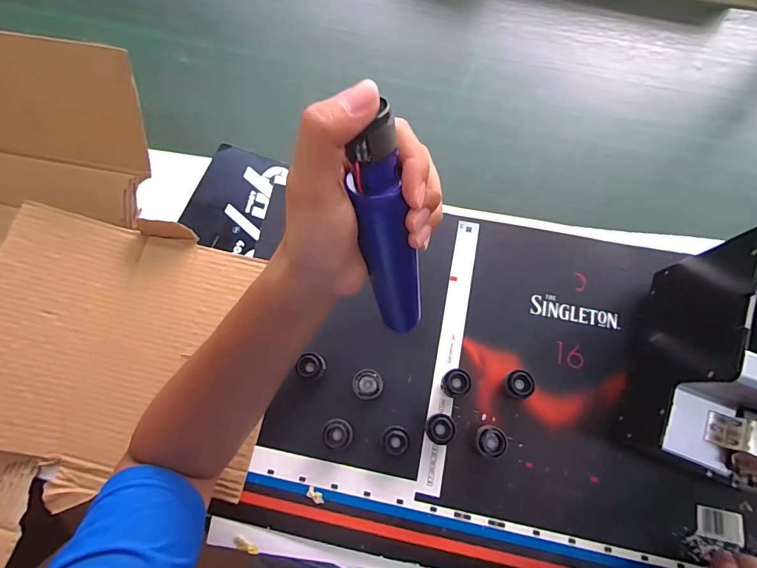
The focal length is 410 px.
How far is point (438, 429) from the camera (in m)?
0.40
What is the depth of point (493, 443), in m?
0.40
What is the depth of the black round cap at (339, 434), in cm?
41.3
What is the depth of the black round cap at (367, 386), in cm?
42.5
